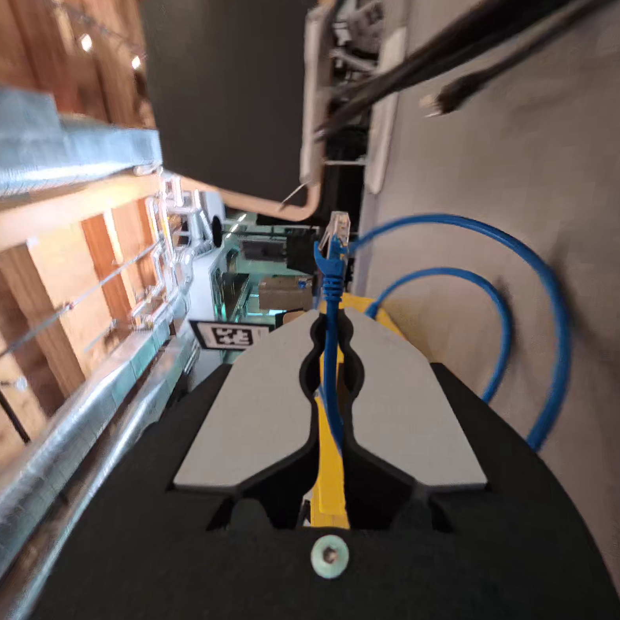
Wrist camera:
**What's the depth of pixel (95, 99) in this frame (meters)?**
around 4.498 meters

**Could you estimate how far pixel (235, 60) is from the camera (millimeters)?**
around 549 millimeters

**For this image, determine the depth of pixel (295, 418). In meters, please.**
around 0.076 meters

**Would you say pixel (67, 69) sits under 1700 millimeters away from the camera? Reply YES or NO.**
NO

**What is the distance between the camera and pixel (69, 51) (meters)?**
around 3.487 meters

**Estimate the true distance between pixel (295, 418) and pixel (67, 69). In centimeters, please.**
around 477.1 centimeters

